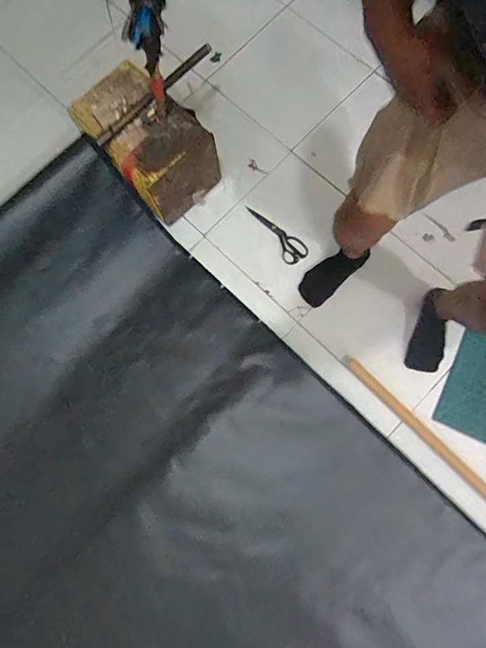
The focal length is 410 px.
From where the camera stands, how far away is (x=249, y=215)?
4.170 ft

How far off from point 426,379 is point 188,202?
0.870 m

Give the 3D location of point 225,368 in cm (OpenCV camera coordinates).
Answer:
(-4.9, 12.7, 116.5)

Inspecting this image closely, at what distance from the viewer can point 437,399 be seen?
112.1 centimetres

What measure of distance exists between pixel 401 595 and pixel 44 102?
188.5cm

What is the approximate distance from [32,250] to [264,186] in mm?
709

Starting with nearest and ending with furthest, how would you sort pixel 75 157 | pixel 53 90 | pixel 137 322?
pixel 75 157 < pixel 137 322 < pixel 53 90

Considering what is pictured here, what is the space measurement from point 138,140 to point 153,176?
141mm

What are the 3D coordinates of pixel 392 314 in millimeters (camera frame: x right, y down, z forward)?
(429, -28, 1164)

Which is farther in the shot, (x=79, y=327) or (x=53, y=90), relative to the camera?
(x=53, y=90)

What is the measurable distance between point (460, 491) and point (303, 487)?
16.63 inches

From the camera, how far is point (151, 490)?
112.6cm

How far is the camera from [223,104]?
1.394 meters

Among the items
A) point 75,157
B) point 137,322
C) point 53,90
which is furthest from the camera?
point 53,90

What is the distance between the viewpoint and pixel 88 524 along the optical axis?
108.9cm

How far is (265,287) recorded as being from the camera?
47.98 inches

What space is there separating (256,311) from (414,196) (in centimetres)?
64.2

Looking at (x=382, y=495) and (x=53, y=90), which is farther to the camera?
(x=53, y=90)

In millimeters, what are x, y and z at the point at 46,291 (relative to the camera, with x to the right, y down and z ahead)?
(-549, -90, 1136)

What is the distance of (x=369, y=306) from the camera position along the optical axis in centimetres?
117.6

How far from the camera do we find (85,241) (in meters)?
1.150

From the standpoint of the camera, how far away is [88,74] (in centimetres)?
147.2

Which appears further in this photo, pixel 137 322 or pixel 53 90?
pixel 53 90
